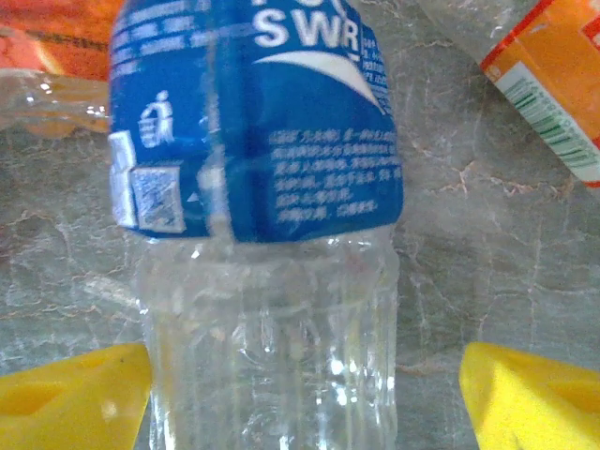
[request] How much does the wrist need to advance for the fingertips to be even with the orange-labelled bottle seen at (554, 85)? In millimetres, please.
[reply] Around 14 mm to go.
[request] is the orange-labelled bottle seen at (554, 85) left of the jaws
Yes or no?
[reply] no
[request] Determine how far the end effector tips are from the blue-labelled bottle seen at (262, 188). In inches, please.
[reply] That's about 2.1 in.
